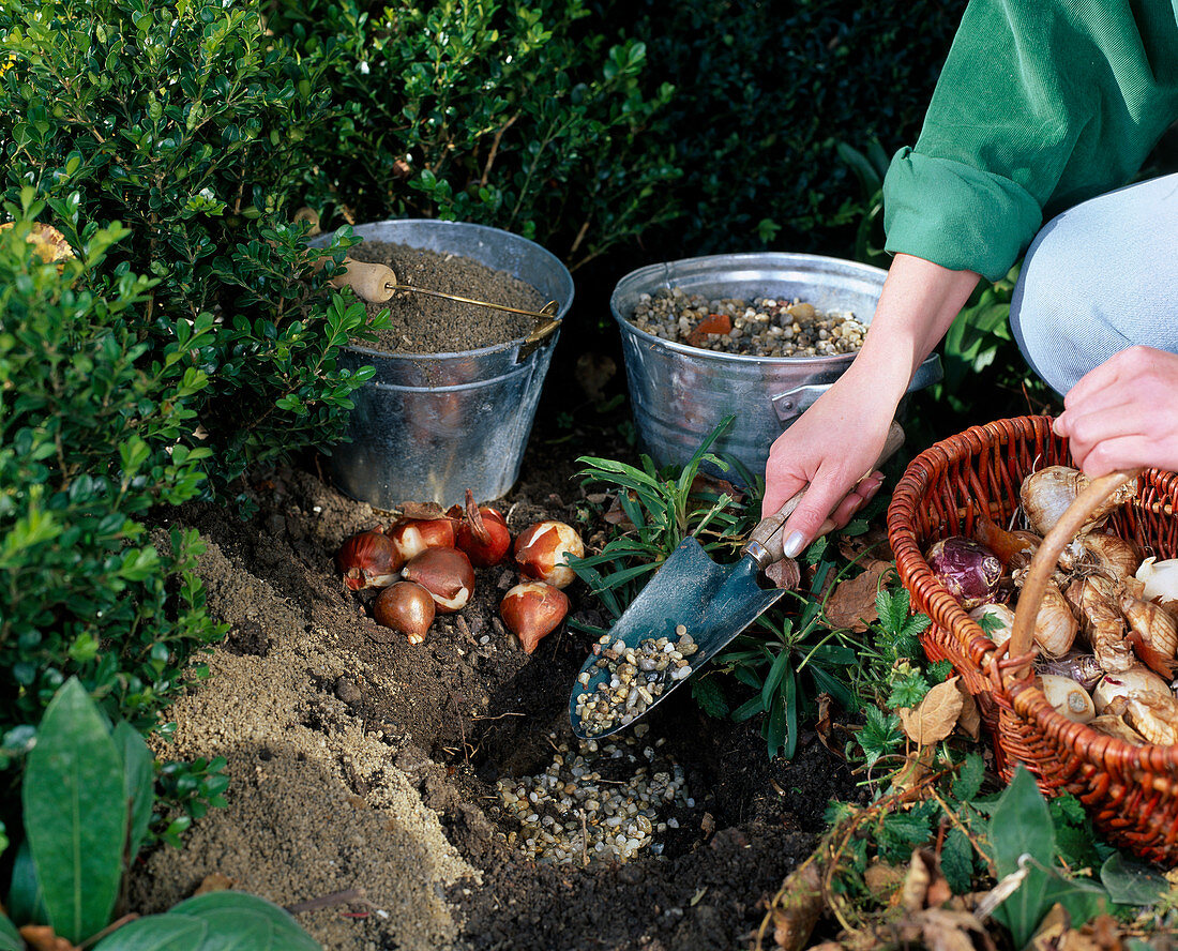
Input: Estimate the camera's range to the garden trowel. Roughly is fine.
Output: approximately 97 centimetres
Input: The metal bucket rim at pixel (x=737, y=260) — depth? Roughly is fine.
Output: approximately 120 centimetres
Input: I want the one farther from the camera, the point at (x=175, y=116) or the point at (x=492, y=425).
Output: the point at (x=492, y=425)
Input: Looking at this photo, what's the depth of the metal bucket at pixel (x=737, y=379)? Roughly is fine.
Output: approximately 105 centimetres
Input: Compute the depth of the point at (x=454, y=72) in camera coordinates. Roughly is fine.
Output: approximately 111 centimetres
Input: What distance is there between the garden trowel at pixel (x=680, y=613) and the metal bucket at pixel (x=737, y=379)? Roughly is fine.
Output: approximately 20 centimetres
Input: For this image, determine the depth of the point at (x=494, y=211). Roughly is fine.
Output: approximately 119 centimetres
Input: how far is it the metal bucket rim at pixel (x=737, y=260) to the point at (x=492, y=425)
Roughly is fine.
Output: approximately 27 centimetres
